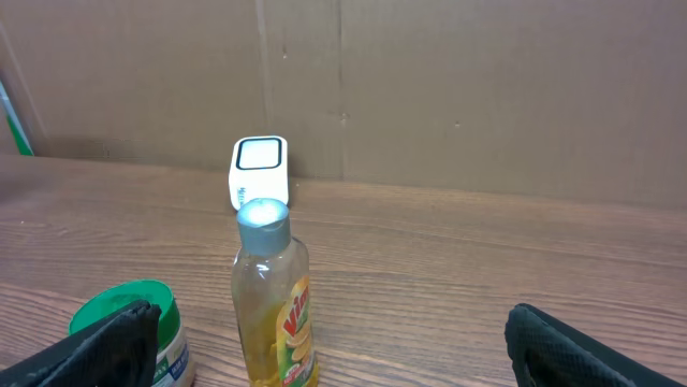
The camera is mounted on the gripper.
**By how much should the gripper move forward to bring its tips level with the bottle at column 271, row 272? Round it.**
10 centimeters

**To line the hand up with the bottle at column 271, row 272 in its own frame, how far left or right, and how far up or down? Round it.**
left: 4 centimeters / down: 6 centimeters

